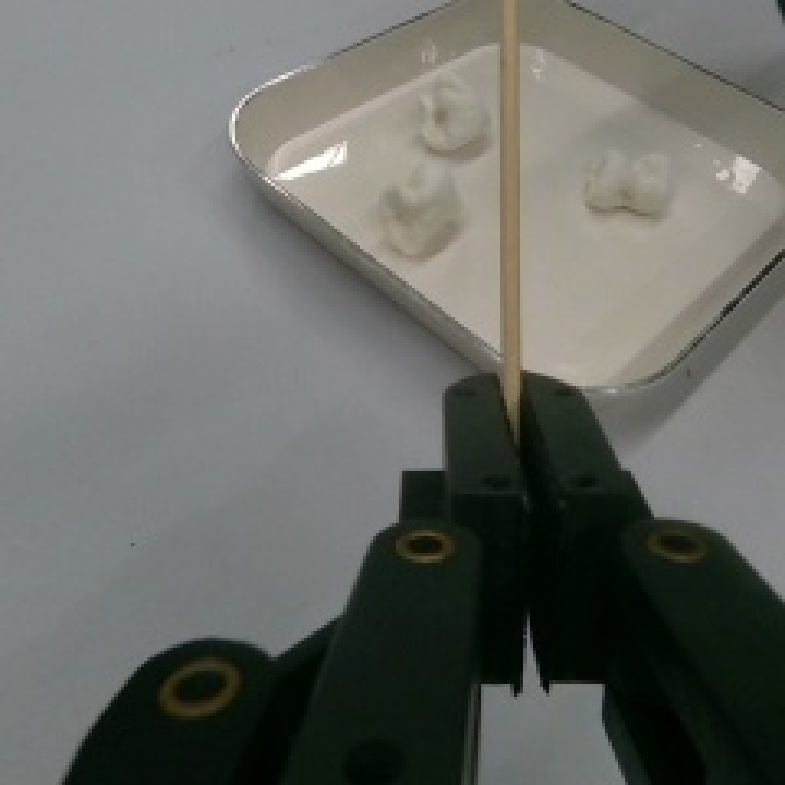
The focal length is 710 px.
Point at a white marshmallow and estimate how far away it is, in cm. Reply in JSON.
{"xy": [420, 204], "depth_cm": 19.2}
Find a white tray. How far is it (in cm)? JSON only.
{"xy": [636, 282], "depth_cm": 20.6}
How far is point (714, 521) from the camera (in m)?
0.17
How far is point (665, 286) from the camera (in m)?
0.21
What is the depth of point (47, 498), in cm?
15.5
